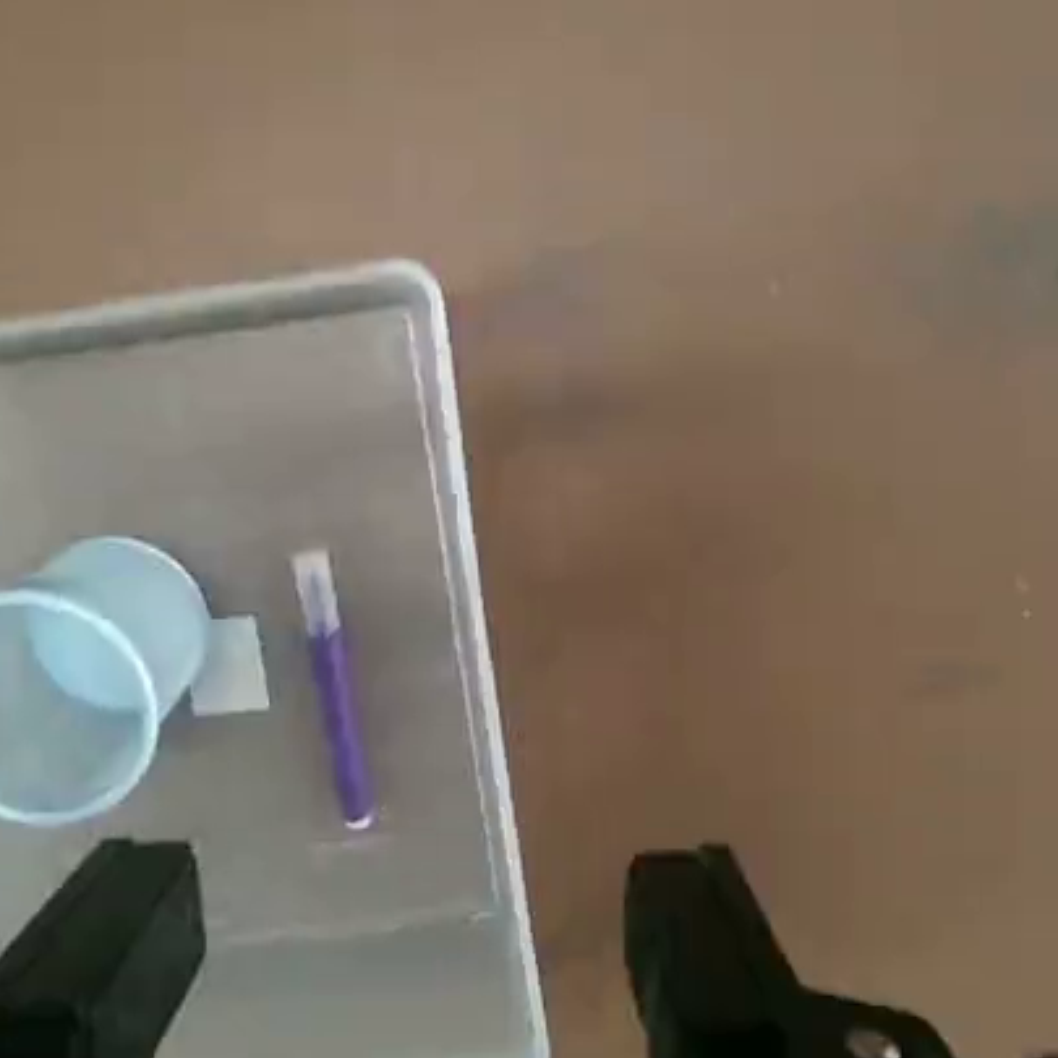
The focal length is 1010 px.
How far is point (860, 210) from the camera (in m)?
0.423
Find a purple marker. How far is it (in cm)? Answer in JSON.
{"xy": [312, 568], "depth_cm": 45.3}
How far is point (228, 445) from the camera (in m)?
0.439
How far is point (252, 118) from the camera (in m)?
0.408
